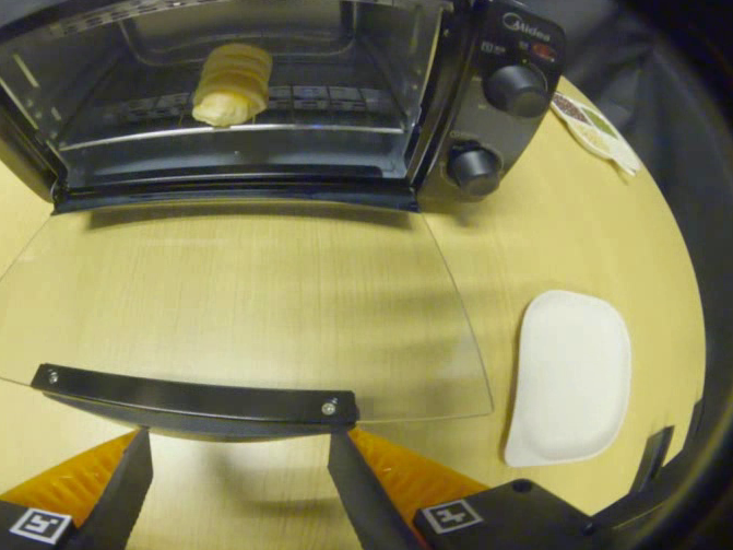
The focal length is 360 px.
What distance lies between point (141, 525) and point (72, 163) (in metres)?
0.288

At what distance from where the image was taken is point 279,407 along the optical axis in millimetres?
151

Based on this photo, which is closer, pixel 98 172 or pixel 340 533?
pixel 340 533

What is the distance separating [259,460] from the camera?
6.69 inches

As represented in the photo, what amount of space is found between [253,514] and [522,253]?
0.290m

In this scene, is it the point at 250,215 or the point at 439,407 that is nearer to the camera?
the point at 439,407

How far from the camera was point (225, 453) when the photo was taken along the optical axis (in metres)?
0.166

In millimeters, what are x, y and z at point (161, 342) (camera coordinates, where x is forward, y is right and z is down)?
(186, -121, 47)

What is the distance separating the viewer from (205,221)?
0.232 metres

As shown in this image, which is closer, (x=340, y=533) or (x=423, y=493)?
(x=423, y=493)

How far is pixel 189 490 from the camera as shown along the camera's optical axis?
0.491 ft

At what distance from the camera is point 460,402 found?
21.7 centimetres

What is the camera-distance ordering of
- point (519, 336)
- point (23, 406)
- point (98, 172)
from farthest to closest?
point (519, 336)
point (98, 172)
point (23, 406)

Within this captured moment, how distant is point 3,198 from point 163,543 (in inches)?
14.76

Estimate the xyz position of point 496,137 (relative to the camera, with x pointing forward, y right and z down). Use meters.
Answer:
(0.190, 0.085, -0.091)

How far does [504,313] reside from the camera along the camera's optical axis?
0.256 m

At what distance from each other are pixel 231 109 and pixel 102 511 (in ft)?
0.695

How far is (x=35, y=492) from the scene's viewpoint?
0.163 feet

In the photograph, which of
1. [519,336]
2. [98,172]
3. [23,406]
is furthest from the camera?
[519,336]

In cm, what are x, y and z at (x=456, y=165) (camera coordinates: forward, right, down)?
(20.8, 5.9, -7.5)

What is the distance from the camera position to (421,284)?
246 millimetres

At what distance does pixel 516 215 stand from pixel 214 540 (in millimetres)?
358

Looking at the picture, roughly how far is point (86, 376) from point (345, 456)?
0.460ft
